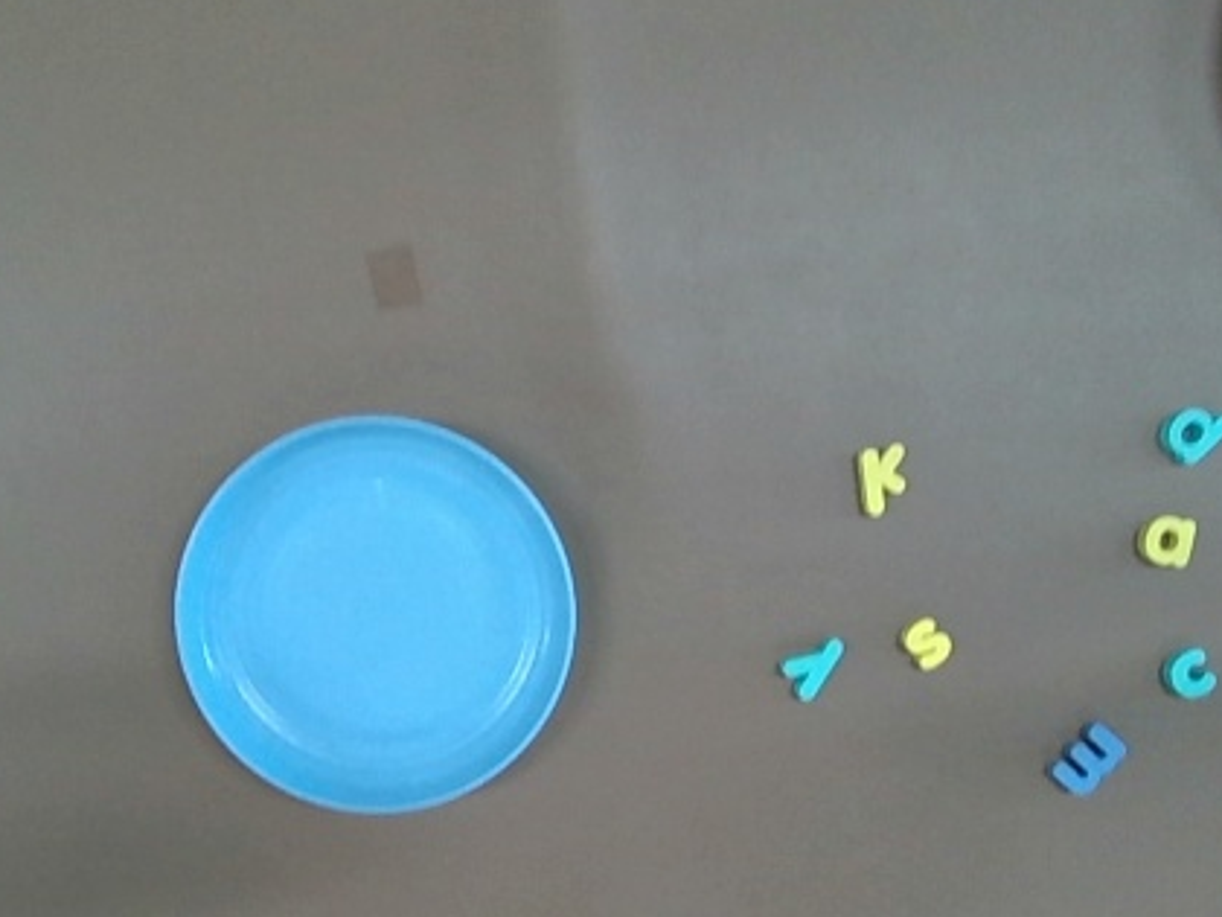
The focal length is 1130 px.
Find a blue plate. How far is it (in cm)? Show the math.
Pixel: (376, 615)
Edges: (173, 615), (577, 615)
Size in pixels = 577 - 173 = 404 px
Real size ≈ 20.0 cm
Depth = focal length × real size / size in pixels = 1130 × 20.0 / 404 = 55.9 cm
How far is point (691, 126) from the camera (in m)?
0.56
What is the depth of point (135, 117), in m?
0.55
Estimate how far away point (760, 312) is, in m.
0.57
